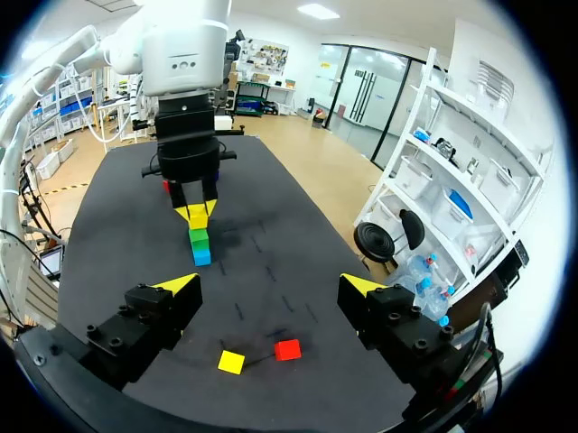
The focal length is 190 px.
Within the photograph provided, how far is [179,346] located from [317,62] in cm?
478.1

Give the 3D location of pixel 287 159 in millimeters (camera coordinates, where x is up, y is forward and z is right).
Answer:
(637, 2327, 138)

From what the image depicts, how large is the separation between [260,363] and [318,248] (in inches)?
10.80

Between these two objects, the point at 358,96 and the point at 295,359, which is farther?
the point at 358,96

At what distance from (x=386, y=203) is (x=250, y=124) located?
250.6 centimetres

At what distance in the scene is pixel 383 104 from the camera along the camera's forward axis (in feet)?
8.209

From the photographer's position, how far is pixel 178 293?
77 millimetres

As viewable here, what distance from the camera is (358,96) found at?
2.881 metres

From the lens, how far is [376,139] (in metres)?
2.865

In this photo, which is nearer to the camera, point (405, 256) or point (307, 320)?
point (307, 320)

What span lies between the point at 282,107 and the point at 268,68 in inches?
37.40

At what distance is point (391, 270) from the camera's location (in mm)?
1270

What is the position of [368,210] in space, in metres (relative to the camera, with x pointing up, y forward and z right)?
(-0.004, 1.547, 0.803)

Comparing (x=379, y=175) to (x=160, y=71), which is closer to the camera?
(x=160, y=71)

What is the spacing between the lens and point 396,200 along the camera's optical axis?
142.0 cm

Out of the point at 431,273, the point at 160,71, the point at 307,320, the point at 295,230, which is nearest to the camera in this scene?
the point at 160,71

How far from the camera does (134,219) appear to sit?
353 mm

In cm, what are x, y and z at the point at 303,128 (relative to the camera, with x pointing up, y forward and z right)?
(160.1, 347.6, 53.4)

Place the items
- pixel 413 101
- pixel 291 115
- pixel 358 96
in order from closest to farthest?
1. pixel 413 101
2. pixel 358 96
3. pixel 291 115

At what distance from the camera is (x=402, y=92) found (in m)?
2.105

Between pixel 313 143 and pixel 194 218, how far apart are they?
116.79 inches

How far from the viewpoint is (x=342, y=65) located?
9.401ft

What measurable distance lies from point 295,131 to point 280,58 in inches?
67.76
